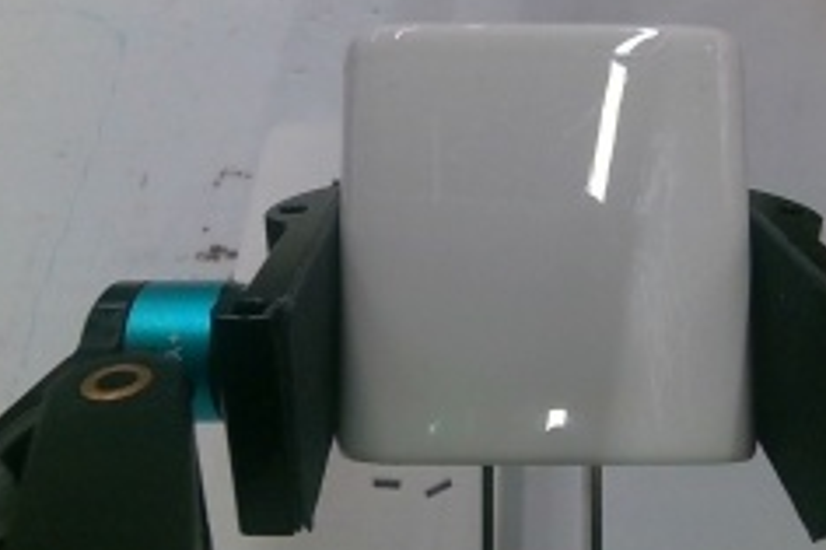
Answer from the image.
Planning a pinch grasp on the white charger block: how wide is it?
4.9 centimeters.

